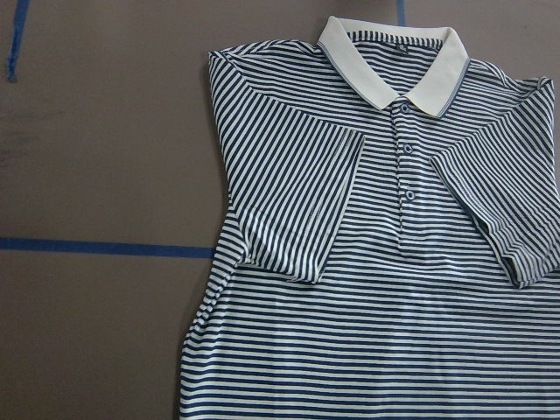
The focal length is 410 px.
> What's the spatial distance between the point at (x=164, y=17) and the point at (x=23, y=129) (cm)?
17.5 cm
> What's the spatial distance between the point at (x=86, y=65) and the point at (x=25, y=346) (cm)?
24.9 cm
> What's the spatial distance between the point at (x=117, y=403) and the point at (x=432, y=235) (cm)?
32.0 cm
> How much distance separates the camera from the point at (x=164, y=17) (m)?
0.411 m
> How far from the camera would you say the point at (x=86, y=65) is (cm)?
37.7 cm
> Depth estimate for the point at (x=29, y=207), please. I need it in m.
0.333 m
